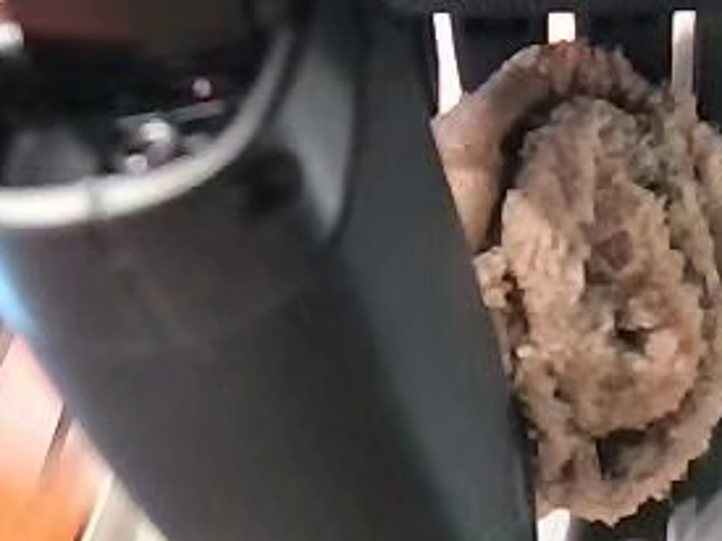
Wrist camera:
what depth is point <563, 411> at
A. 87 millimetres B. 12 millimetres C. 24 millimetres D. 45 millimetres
A. 87 millimetres

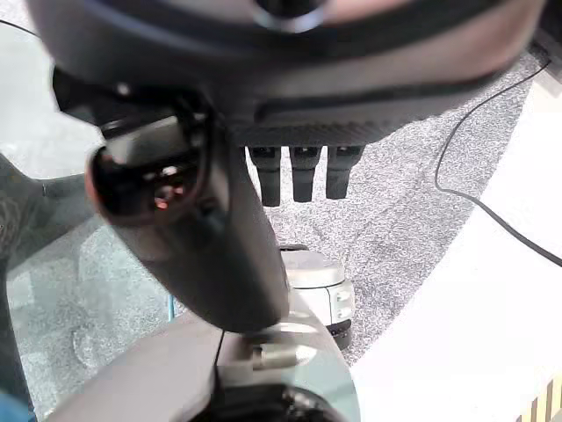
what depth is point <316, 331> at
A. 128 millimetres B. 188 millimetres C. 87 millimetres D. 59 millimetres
A. 128 millimetres

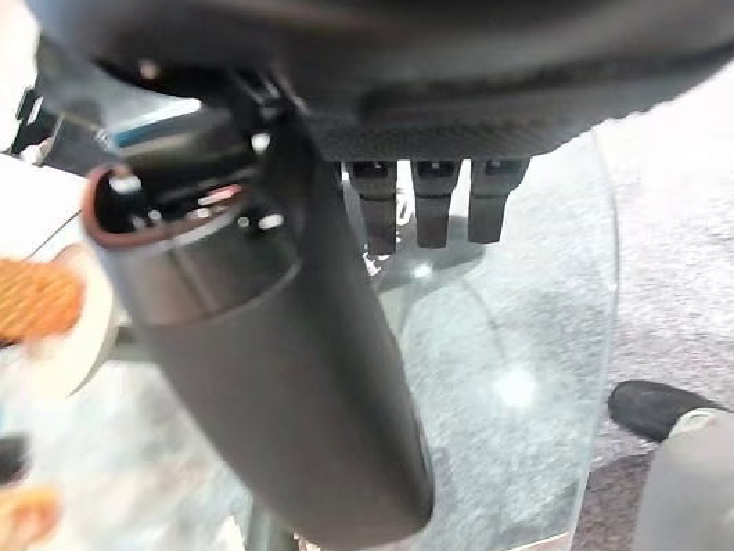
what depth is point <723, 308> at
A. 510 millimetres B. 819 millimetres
A. 510 millimetres

